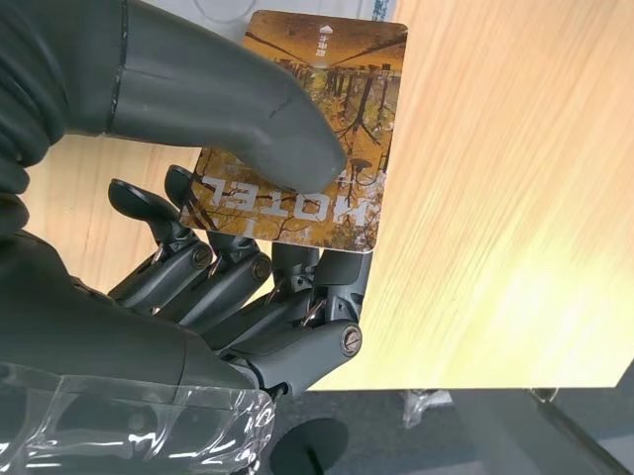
**Tell me the distance between the camera and the spot at pixel (465, 81). In millimeters, please.**
269 mm

**Do you think the spot at pixel (570, 33) or the spot at pixel (444, 411) is closer to the camera?**
the spot at pixel (570, 33)

**What's the distance to the spot at pixel (517, 291) from the camera position (millimeters)?**
374 mm

**farther from camera: the spot at pixel (97, 248) than the spot at pixel (486, 95)? Write 1 for yes and 0 for no.**
0

**Please compute the straight-line distance between the spot at pixel (97, 248) and the spot at pixel (465, 81). In millimeters, please.**
236 mm

**How far does the spot at pixel (444, 411) sit from the spot at pixel (486, 95) (millimeters)?**
1695 mm

